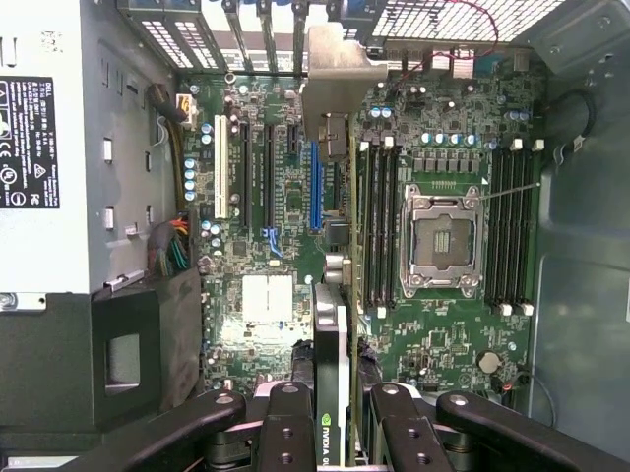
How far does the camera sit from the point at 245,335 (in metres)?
0.35

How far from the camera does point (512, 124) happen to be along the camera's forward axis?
13.65 inches

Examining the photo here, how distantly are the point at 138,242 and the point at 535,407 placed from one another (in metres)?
0.38

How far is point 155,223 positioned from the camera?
11.49 inches

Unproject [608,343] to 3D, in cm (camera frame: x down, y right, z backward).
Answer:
(7.5, 21.3, -27.7)

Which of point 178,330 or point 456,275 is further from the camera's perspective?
point 456,275

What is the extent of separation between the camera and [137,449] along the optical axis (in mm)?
77

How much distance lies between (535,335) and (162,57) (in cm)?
40.1

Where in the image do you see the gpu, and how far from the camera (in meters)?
[334,325], 0.133 meters

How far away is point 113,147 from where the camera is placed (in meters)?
0.23

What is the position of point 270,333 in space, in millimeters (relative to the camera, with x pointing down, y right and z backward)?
(85, -40, -353)

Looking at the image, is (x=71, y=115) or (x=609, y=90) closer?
(x=71, y=115)

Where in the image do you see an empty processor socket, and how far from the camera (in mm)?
(442, 236), 351 mm

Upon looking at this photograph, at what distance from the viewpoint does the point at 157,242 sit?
0.28 m

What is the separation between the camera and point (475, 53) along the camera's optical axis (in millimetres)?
319

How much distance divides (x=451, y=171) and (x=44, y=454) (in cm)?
35.5

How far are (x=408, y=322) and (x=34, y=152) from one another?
0.31 meters

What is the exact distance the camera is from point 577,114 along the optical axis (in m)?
0.31
